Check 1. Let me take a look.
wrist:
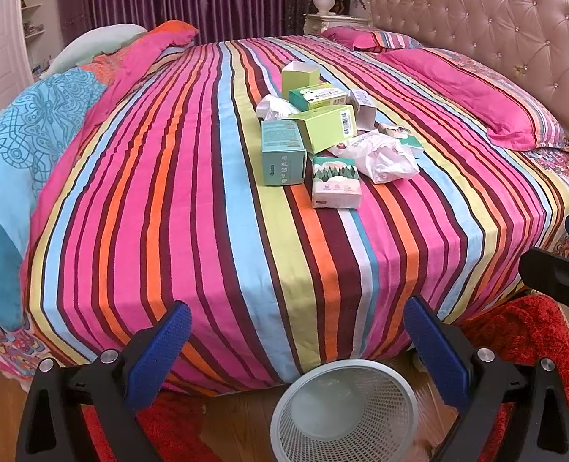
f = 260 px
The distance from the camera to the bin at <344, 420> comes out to 49.4 centimetres.
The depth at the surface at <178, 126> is 42.3 centimetres.
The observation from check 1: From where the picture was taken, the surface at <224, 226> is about 26.9 centimetres away.
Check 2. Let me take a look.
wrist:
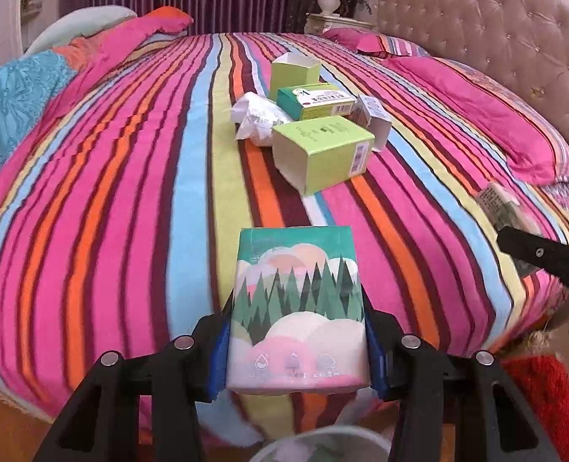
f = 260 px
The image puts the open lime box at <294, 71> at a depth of 29.5 centimetres.
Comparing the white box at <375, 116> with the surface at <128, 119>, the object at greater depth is the surface at <128, 119>.
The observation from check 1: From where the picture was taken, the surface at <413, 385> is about 54.1 centimetres away.
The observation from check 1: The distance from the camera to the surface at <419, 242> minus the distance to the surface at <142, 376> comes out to 19.3 centimetres.
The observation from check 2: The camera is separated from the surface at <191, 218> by 21.0 centimetres.
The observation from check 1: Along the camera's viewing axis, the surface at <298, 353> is 31.1 centimetres out.
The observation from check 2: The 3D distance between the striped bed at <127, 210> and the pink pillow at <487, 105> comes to 78.0 centimetres.
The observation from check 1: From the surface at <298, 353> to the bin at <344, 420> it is 37.3 centimetres.
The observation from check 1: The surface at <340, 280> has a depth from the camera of 24.5 centimetres.
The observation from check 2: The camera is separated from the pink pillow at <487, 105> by 46.3 centimetres.
